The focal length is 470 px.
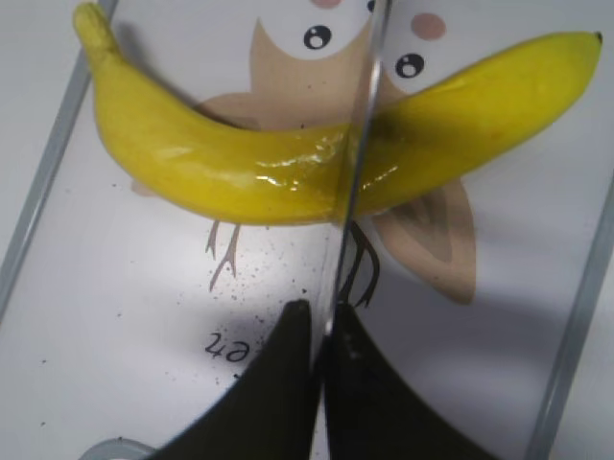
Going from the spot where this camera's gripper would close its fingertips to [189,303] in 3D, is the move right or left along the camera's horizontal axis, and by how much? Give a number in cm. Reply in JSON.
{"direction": "left", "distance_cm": 4.7}

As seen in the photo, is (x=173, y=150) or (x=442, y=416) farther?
(x=442, y=416)

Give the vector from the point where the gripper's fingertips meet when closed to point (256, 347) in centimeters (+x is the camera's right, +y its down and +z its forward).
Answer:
(-2.2, 1.6, 5.2)

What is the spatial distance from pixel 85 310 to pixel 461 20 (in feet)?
0.571

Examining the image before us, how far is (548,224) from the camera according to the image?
0.172 meters

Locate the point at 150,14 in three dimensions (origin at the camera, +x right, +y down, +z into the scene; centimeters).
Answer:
(-5.9, -7.4, 17.5)

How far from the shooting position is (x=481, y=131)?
0.467 ft

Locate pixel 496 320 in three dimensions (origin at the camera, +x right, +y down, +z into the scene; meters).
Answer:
(0.067, 0.038, 0.172)

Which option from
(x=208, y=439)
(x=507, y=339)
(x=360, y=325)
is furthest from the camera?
(x=507, y=339)

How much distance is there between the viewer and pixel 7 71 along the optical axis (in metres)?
0.180

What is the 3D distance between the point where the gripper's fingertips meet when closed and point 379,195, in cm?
5.0

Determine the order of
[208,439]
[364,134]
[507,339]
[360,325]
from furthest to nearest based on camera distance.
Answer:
1. [507,339]
2. [364,134]
3. [360,325]
4. [208,439]

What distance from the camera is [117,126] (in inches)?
5.78

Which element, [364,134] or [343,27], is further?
[343,27]

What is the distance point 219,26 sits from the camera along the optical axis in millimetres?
174

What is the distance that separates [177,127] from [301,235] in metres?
0.058

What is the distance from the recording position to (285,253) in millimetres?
173

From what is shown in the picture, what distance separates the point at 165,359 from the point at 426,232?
10.6cm

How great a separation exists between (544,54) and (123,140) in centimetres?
13.0

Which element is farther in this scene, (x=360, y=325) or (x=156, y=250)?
(x=156, y=250)

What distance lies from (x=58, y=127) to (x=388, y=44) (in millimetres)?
125

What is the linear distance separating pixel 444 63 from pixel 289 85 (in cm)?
5.7

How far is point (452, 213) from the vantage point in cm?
17.2

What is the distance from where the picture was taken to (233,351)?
0.173 m

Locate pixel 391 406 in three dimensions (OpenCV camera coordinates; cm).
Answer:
(1.3, 3.0, 7.5)

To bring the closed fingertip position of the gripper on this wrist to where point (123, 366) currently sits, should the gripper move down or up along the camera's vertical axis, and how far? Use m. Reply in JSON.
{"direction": "down", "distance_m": 0.023}

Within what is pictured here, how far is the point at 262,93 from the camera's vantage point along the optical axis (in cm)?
17.4
